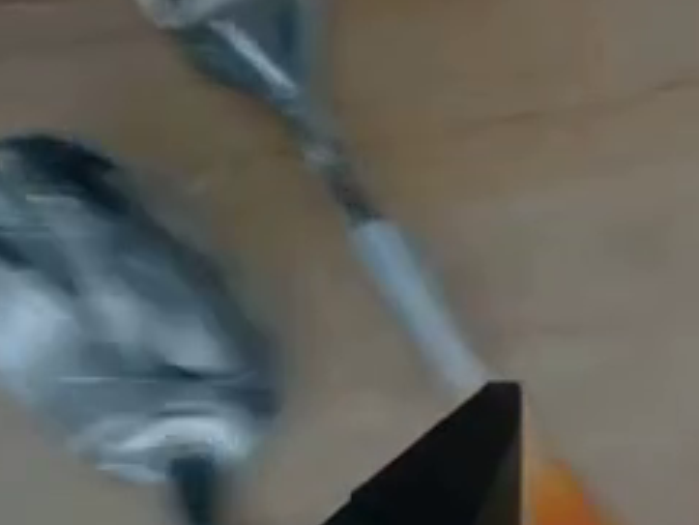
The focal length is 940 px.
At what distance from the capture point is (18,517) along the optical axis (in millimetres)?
166

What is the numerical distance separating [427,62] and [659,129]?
0.038 meters

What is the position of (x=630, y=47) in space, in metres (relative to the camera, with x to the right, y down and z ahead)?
(0.043, -0.033, 0.140)

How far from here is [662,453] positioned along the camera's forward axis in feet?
0.519

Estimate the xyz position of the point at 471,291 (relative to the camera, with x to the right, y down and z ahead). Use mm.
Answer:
(20, 5, 152)

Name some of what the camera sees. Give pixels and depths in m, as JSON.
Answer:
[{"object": "spoon", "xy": [105, 332], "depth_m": 0.141}, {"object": "fork", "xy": [398, 274], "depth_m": 0.152}]

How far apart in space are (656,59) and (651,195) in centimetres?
2.2

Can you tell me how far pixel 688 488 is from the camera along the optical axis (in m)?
0.160

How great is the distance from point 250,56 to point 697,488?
0.105m

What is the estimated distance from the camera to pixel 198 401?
14.8 cm

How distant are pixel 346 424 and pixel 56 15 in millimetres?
75

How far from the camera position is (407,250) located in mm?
151

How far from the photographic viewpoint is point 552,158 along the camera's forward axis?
0.477 ft

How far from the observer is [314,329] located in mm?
155

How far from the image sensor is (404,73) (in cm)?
14.3
